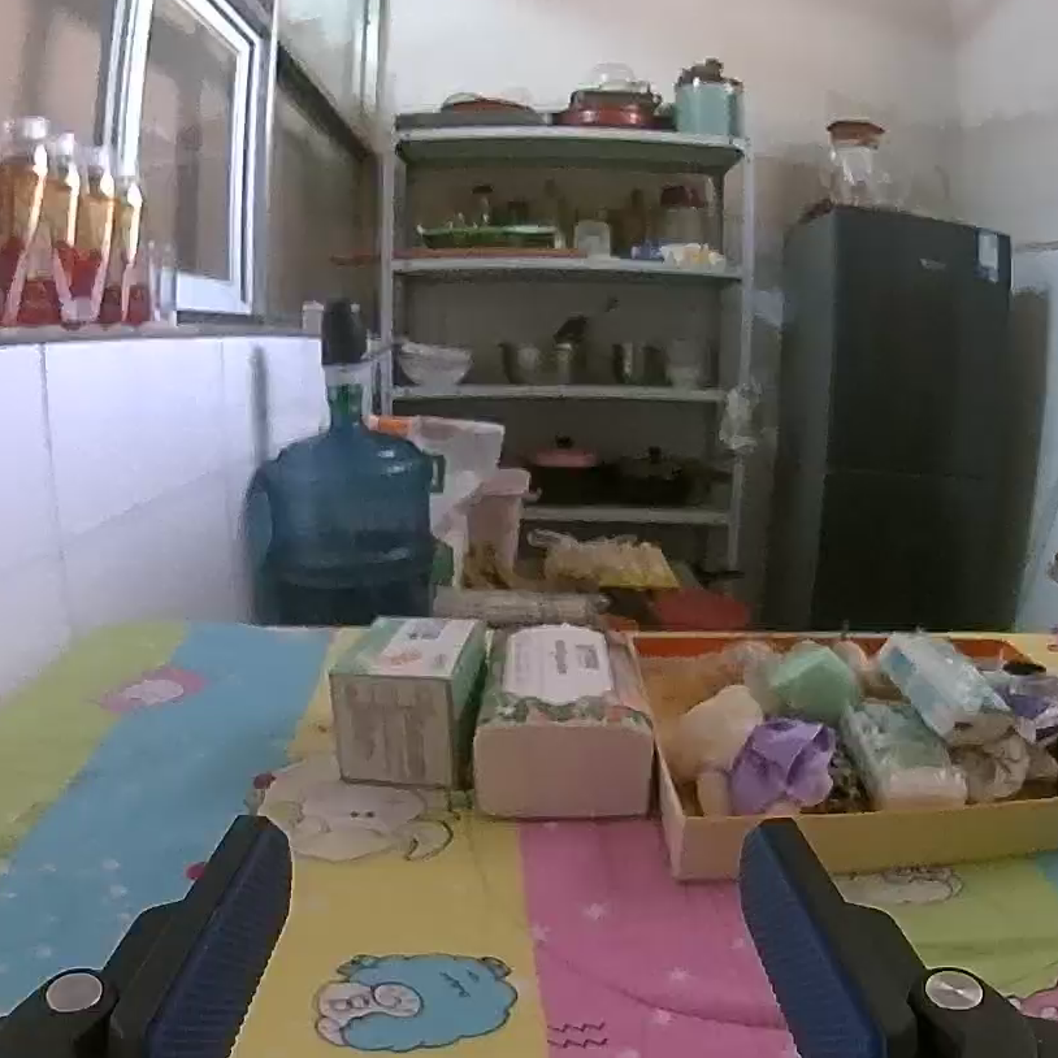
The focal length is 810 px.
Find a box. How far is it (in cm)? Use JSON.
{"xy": [403, 688], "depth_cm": 40.2}
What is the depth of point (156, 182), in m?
0.953
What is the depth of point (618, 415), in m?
2.393
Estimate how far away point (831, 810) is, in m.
0.365
